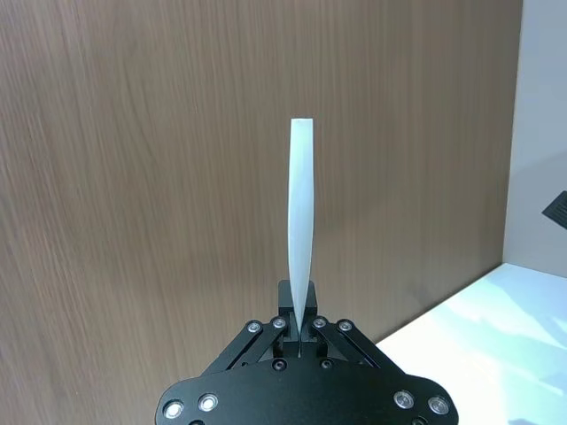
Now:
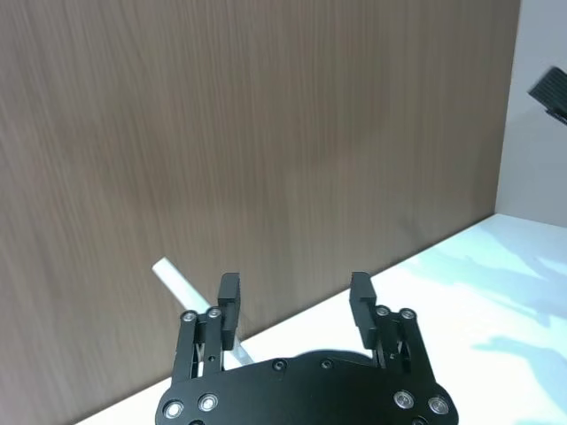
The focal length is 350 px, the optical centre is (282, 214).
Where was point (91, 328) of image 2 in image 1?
[94, 424]
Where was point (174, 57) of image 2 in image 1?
[184, 150]
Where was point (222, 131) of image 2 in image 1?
[230, 214]
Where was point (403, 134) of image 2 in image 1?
[408, 198]
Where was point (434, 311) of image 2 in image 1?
[446, 382]
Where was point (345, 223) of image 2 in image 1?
[352, 290]
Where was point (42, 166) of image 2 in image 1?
[52, 266]
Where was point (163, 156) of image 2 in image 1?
[171, 244]
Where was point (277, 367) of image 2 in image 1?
on the gripper
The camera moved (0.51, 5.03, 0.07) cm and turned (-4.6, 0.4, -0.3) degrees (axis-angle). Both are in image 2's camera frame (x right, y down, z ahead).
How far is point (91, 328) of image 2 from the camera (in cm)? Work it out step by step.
Same point in image 1: (94, 424)
Lens distortion: small
Without the rotation = (94, 424) rotated by (4.6, -0.4, 0.3) degrees = (98, 387)
Disparity in y = 387 - 328 = 59 px
Pixels from centre = 387 - 214 = 173 px
Depth = (focal length * move down - pixels from centre * move ahead) / disparity = (350 * 5.03 - 173 * 0.07) / 59 = (1760.5 - 12.11) / 59 = 1748.39 / 59 = 29.6 cm
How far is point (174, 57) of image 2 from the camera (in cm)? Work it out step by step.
Same point in image 1: (184, 150)
Lens distortion: small
Without the rotation = (184, 150) rotated by (4.6, -0.4, 0.3) degrees = (180, 120)
Disparity in y = 120 - 57 = 63 px
Pixels from centre = 120 - 214 = -94 px
Depth = (focal length * move down - pixels from centre * move ahead) / disparity = (350 * 5.03 - (-94) * 0.07) / 63 = (1760.5 - (-6.58)) / 63 = 1767.08 / 63 = 28.0 cm
